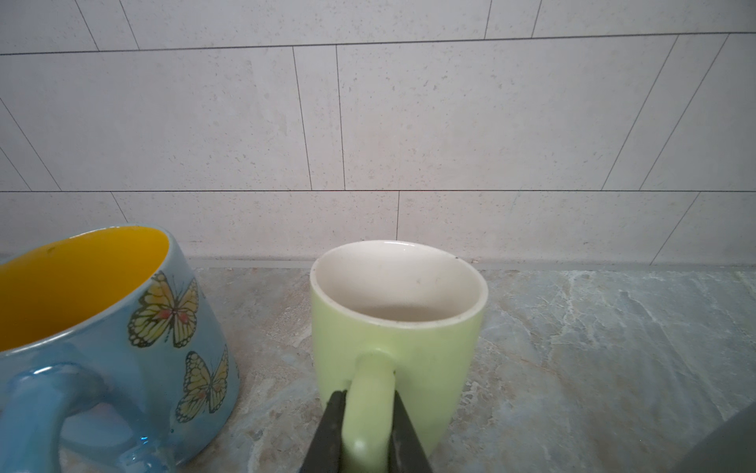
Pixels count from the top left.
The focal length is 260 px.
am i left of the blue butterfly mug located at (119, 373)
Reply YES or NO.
NO
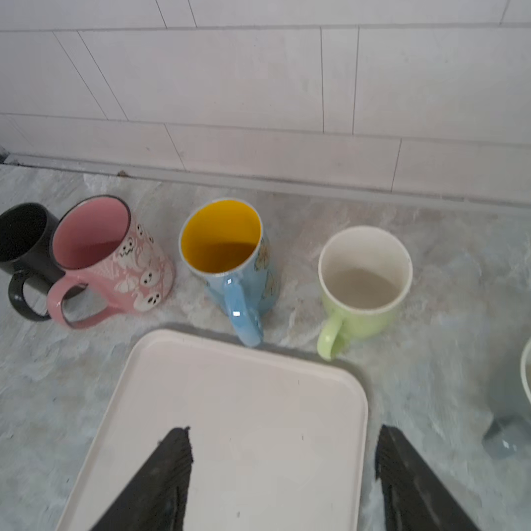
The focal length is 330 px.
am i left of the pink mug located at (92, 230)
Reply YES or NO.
NO
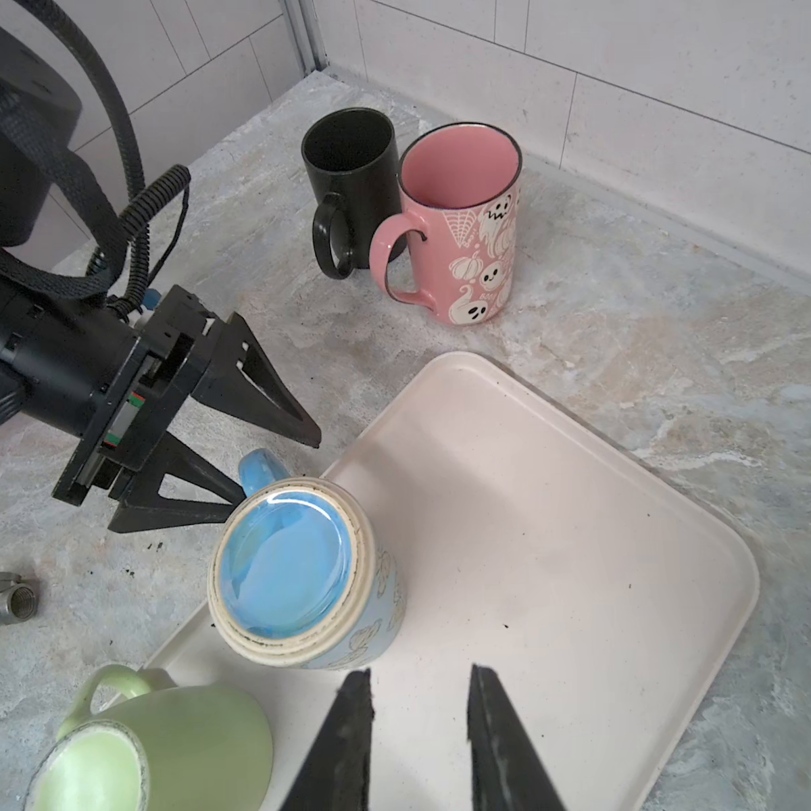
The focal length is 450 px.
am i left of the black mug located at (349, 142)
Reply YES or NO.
NO
